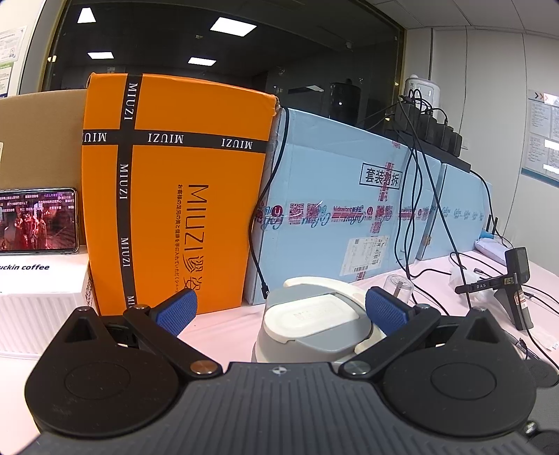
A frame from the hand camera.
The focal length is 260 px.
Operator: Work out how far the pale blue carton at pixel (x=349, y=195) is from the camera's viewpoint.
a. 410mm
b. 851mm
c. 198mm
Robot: a.
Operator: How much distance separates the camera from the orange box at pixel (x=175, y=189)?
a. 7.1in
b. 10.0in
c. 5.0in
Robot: b.
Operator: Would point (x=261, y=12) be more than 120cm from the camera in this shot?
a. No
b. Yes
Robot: b.
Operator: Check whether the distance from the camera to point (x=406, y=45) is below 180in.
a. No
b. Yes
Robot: b.
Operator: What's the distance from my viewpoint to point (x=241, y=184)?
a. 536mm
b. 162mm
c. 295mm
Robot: c.
